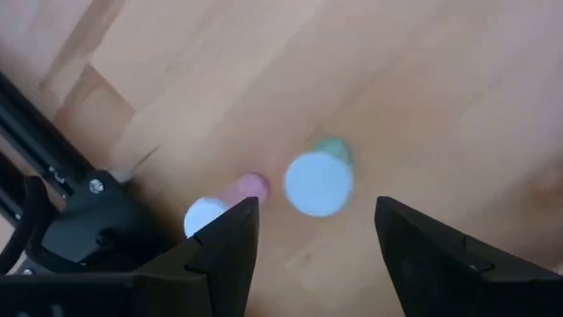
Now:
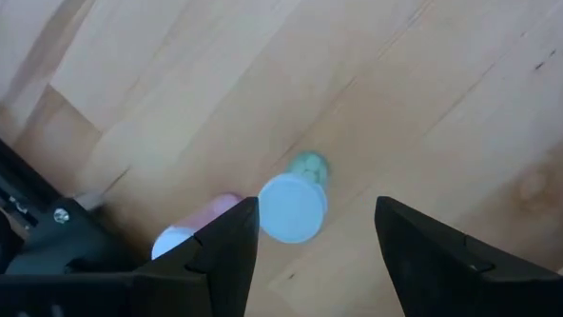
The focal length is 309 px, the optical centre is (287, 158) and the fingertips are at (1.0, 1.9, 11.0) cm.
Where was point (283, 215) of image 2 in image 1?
[310, 188]
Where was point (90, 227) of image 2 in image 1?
[122, 199]
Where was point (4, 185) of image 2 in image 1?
[45, 155]
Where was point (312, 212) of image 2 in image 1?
[338, 187]
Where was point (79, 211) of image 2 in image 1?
[112, 183]
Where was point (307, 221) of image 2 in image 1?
[333, 195]
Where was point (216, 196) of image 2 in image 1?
[242, 175]
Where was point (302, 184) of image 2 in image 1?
[331, 160]
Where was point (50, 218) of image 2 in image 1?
[86, 188]
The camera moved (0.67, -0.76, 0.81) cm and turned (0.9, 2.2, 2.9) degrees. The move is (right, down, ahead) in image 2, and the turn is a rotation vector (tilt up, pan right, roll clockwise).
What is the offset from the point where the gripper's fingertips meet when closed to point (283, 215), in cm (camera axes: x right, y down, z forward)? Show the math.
Match in image 1: (310, 188)
Lens distortion: small
Without the rotation = (310, 188) rotated by (-0.9, -2.2, -2.9) degrees = (300, 192)
Shift in y = 192 - 215 = -23 px
Pixels from centre = 192 - 158 = 34 px
Depth = (focal length * move down - pixels from centre * move ahead) / shift = (309 * (-0.76) - 34 * 0.81) / (-23) = (-234.84 - 27.54) / (-23) = -262.38 / (-23) = 11.4 cm
Right of the camera = (x - centre x) * depth / focal length = (283 - 287) * 11.4 / 309 = -0.1 cm
Down from the camera = (y - centre y) * depth / focal length = (215 - 158) * 11.4 / 309 = 2.1 cm
From the fingertips = (right, down, depth) - fingertips = (-0.1, 2.1, 11.4) - (1.0, 1.9, 11.0) = (-1.1, 0.2, 0.4) cm
Would closing now pinch that exact spot? yes
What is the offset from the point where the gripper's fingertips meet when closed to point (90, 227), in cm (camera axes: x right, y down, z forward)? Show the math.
Match in image 1: (122, 199)
Lens distortion: small
Without the rotation = (122, 199) rotated by (-0.9, -2.2, -2.9) degrees = (108, 214)
Shift in x = 108 - 90 = 18 px
Pixels from centre = 108 - 287 = -179 px
Depth = (focal length * move right - pixels from centre * move ahead) / shift = (309 * 0.67 - (-179) * 0.81) / 18 = (207.03 - (-144.99)) / 18 = 352.02 / 18 = 19.6 cm
Right of the camera = (x - centre x) * depth / focal length = (90 - 287) * 19.6 / 309 = -12.5 cm
Down from the camera = (y - centre y) * depth / focal length = (227 - 158) * 19.6 / 309 = 4.4 cm
From the fingertips = (right, down, depth) - fingertips = (-12.5, 4.4, 19.6) - (1.0, 1.9, 11.0) = (-13.5, 2.5, 8.6) cm
Would closing now pinch that exact spot? no
